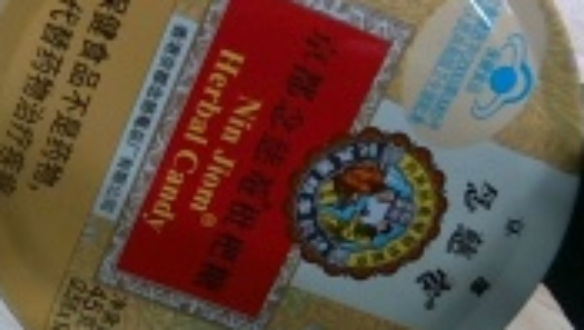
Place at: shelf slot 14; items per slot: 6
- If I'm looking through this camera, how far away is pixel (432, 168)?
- about 8.4 centimetres
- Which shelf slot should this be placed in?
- Shelf slot 14
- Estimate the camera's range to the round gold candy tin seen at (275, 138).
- about 8.0 centimetres
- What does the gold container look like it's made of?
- It looks like it's made of thin printed metal.
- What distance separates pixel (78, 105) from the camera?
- about 7.6 centimetres
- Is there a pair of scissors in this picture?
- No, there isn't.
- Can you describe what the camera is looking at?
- It is a close, slightly blurry view of a gold-coloured round container that fills most of the picture and appears turned on its side. A red label with a patterned silver border sits in the middle, with Chinese writing and a decorative round emblem nearby. A dark area shows at the right edge.
